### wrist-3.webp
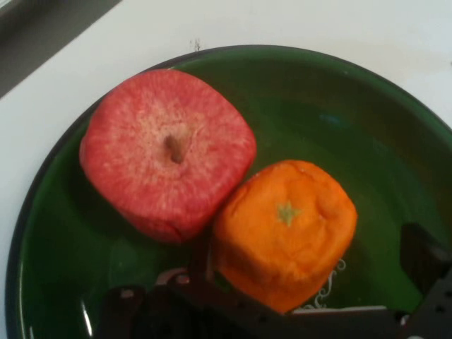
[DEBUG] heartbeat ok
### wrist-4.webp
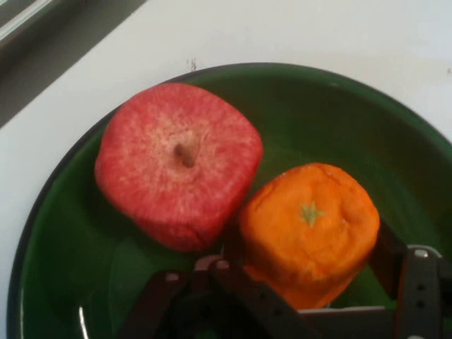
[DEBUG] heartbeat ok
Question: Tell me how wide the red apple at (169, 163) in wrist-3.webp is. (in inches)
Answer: 2.5 in

